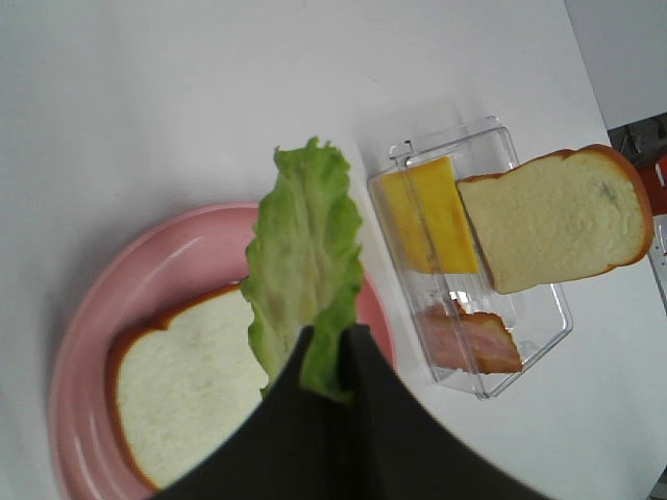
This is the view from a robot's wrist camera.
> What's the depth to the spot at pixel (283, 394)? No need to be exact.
3 inches
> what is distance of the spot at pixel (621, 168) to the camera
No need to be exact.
15 inches
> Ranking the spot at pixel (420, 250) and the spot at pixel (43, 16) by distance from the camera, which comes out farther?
the spot at pixel (420, 250)
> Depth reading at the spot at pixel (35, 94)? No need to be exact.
11 inches
